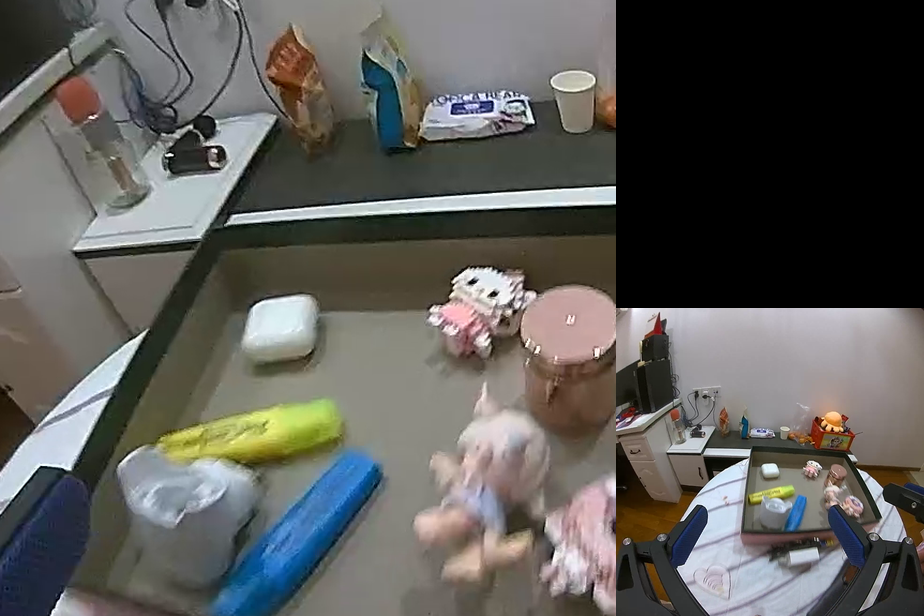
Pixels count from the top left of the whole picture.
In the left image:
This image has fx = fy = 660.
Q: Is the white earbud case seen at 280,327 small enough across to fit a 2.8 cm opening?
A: nope
